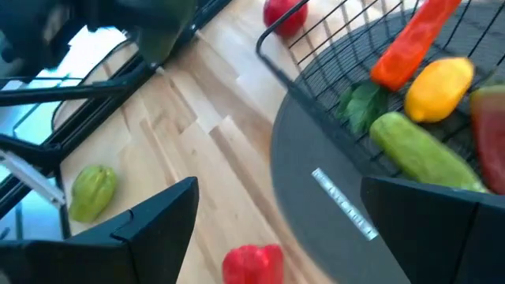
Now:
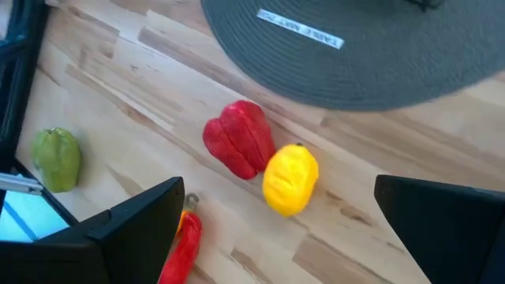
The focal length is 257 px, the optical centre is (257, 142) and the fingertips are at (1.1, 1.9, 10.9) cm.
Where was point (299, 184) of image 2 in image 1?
out of view
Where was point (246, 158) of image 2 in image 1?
out of view
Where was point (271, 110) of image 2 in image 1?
[290, 256]
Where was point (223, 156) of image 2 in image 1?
out of view
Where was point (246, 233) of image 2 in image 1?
out of view
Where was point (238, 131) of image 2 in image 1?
[255, 277]
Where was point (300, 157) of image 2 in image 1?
out of view
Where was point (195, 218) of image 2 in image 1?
out of view
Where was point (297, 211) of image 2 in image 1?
out of view
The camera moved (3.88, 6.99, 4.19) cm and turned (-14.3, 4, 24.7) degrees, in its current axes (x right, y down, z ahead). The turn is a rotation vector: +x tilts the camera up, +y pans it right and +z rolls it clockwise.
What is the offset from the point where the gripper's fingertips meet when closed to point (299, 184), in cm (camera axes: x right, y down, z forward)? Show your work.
In image 1: out of view, so can't triangulate
Depth by eye ≈ 22.4 cm
Right of the camera = (x - centre x) * depth / focal length = (299 - 257) * 22.4 / 257 = 3.7 cm
Down from the camera = (y - centre y) * depth / focal length = (184 - 142) * 22.4 / 257 = 3.7 cm
Offset = (right, down, depth) - fingertips = (3.7, 3.7, 22.4) - (1.1, 1.9, 10.9) = (2.6, 1.8, 11.5) cm
If I closed now, would that point be between the fingertips? no
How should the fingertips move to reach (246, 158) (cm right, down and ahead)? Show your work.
In image 1: out of view, so can't triangulate
Depth by eye ≈ 24.3 cm
Right of the camera = (x - centre x) * depth / focal length = (246 - 257) * 24.3 / 257 = -1.0 cm
Down from the camera = (y - centre y) * depth / focal length = (158 - 142) * 24.3 / 257 = 1.5 cm
Offset = (right, down, depth) - fingertips = (-1.0, 1.5, 24.3) - (1.1, 1.9, 10.9) = (-2.1, -0.4, 13.4) cm
If I closed now, would that point be between the fingertips? no
